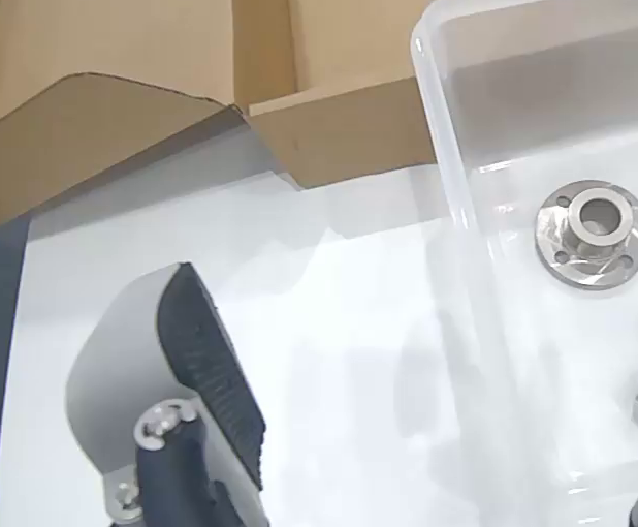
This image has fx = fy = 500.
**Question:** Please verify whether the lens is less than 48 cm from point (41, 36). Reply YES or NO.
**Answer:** YES

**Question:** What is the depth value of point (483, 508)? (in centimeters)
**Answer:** 20.5 cm

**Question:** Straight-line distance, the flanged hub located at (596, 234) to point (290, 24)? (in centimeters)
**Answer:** 22.8 cm

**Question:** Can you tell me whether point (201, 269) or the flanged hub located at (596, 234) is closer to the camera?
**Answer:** the flanged hub located at (596, 234)

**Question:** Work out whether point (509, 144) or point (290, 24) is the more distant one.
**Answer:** point (290, 24)

